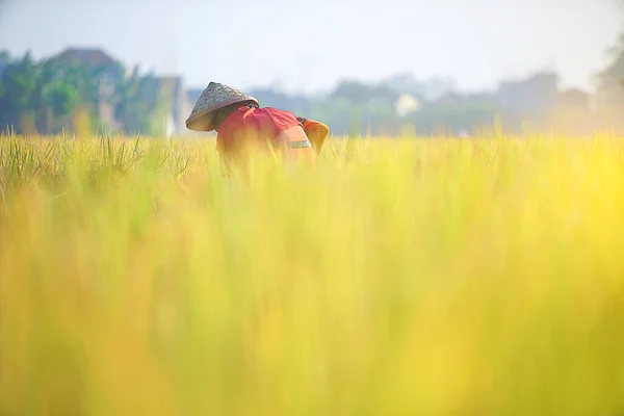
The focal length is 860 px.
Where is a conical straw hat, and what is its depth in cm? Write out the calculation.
Pixel: (214, 103)
Opposite edges: (186, 123), (238, 91)
Apparent size = √((238 − 186)² + (123 − 91)²) = 61 px
Physical size ≈ 34.0 cm
Distance = focal length × physical size ÷ apparent size = 860 × 34.0 ÷ 61 = 479.3 cm
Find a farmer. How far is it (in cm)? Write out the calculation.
Pixel: (254, 126)
Opposite edges: (192, 109), (322, 145)
Apparent size = √((322 − 192)² + (145 − 109)²) = 135 px
Physical size ≈ 70.8 cm
Distance = focal length × physical size ÷ apparent size = 860 × 70.8 ÷ 135 = 451.0 cm
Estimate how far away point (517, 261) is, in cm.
268.5
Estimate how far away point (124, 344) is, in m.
2.43
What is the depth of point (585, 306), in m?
2.59
